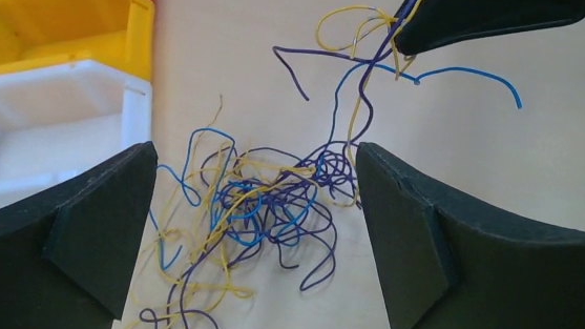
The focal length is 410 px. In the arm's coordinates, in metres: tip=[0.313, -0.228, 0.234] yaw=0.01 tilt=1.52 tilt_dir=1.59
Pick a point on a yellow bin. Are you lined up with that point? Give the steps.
Yellow bin: pixel (89, 17)
Spot straight below the gripper: (296, 286)
Offset right in the picture ≈ -0.227 m
Offset up in the picture ≈ 0.289 m
Picture right, in the arm's axes = (cos(yaw), sin(yaw)) = (cos(0.01), sin(0.01)) = (1.000, 0.010)
Picture up, in the arm's axes = (-sin(yaw), cos(yaw)) = (-0.010, 1.000)
Move = offset right × picture right + offset up × picture up = -0.227 × (1.000, 0.010) + 0.289 × (-0.010, 1.000) = (-0.230, 0.287) m
Target = tip + move = (0.313, -0.228) + (-0.230, 0.287) = (0.083, 0.059) m
Distance to move = √((-0.230)² + 0.287²) = 0.368 m
Lined up (within 0.02 m)? 0.368 ≥ 0.02, so no
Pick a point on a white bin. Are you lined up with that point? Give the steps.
White bin: pixel (14, 135)
Spot straight below the gripper: (296, 286)
Offset right in the picture ≈ -0.292 m
Offset up in the picture ≈ 0.154 m
Picture right, in the arm's axes = (cos(yaw), sin(yaw)) = (cos(0.01), sin(0.01)) = (1.000, 0.010)
Picture up, in the arm's axes = (-sin(yaw), cos(yaw)) = (-0.010, 1.000)
Move = offset right × picture right + offset up × picture up = -0.292 × (1.000, 0.010) + 0.154 × (-0.010, 1.000) = (-0.294, 0.151) m
Target = tip + move = (0.313, -0.228) + (-0.294, 0.151) = (0.019, -0.077) m
Distance to move = √((-0.294)² + 0.151²) = 0.331 m
Lined up (within 0.02 m)? 0.331 ≥ 0.02, so no
